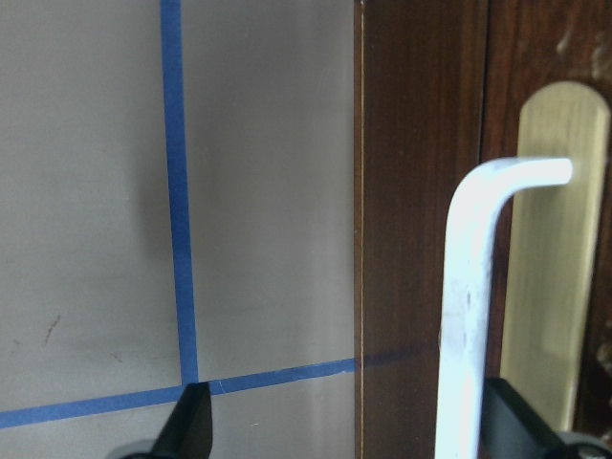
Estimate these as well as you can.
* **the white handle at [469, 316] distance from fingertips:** 5.7 cm
